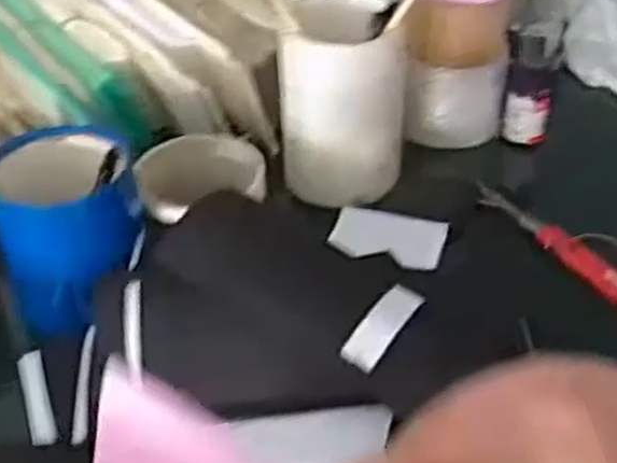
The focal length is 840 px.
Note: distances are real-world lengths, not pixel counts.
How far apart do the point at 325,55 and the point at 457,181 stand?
193 mm

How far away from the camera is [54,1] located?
0.71 meters

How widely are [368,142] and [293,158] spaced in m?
0.06

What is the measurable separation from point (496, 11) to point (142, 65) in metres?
0.27

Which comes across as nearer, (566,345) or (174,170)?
(174,170)

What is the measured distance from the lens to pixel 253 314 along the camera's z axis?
485 mm

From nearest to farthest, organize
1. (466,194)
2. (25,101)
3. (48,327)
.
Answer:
(48,327), (25,101), (466,194)

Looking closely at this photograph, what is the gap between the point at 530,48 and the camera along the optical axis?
629 millimetres

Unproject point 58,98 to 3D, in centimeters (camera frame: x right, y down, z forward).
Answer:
(-18.4, -9.8, 62.6)

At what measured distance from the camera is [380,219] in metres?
0.60

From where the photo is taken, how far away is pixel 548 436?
22.1 centimetres

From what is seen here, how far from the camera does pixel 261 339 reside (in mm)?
482

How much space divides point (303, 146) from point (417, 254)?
0.367ft

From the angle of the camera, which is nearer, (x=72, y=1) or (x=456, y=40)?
(x=456, y=40)

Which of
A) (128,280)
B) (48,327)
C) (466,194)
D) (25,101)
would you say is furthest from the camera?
(466,194)

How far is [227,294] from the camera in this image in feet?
1.61

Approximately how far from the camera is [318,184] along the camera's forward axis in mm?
611

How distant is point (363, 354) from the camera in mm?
472

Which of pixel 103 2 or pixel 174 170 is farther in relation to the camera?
pixel 103 2

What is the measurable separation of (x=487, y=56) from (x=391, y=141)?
0.11 m

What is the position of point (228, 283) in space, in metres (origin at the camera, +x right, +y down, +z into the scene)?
(-0.046, 0.030, 0.491)

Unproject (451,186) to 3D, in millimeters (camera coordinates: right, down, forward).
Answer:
(120, -38, 702)

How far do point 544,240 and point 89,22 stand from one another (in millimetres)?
400
